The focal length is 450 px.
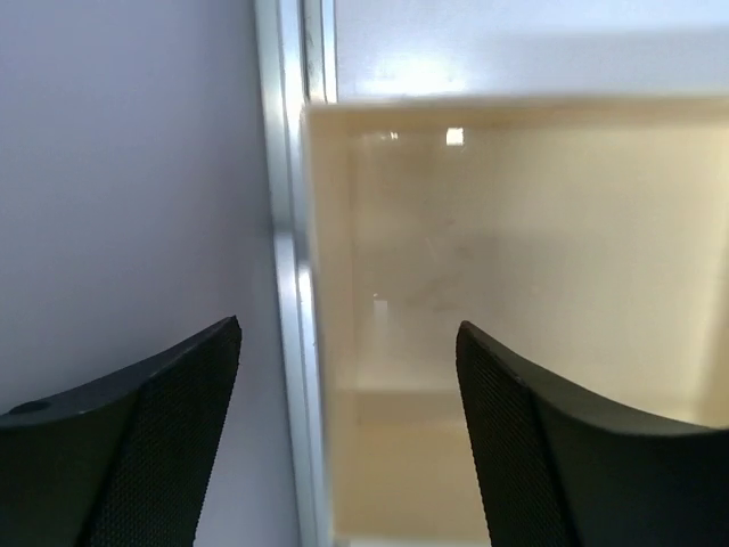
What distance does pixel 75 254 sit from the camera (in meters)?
0.099

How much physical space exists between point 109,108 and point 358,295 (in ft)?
0.440

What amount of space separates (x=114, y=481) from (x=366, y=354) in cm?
15.6

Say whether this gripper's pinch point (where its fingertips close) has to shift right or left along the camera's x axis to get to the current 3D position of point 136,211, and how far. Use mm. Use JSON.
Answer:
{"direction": "left", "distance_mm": 55}

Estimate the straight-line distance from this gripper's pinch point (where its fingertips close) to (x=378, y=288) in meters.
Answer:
0.067

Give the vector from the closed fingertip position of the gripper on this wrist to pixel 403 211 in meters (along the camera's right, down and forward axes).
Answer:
(0.024, -0.047, 0.052)

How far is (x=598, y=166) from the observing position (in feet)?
0.617

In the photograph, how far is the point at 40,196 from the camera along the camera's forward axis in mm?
90

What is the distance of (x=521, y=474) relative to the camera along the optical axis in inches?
3.50

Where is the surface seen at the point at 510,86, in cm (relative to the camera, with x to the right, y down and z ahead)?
(6.2, -7.9, 18.4)

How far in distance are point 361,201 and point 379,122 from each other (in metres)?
0.035

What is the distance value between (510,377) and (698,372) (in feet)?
0.558

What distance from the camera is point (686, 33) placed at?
0.172 metres

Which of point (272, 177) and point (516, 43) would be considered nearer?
point (516, 43)

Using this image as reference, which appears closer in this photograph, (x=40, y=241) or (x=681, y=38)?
(x=40, y=241)

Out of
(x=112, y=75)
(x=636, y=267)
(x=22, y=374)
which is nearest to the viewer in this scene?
(x=22, y=374)

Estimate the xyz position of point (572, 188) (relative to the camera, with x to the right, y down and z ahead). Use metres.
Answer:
(0.091, -0.038, 0.192)

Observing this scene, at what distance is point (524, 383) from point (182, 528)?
0.287ft

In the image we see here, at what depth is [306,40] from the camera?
0.189 metres

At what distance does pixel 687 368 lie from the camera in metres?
0.208

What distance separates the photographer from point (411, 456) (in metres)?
0.238

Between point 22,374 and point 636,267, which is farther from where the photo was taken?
point 636,267

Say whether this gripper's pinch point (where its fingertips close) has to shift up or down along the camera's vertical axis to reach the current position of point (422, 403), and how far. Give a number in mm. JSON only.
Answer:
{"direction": "down", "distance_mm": 48}

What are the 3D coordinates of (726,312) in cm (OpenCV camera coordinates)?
(16.4, 1.6, 19.9)

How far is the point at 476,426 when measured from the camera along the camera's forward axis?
0.123 m

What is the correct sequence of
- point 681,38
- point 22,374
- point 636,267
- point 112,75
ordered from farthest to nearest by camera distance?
1. point 636,267
2. point 681,38
3. point 112,75
4. point 22,374

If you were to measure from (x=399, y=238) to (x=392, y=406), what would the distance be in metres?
0.089
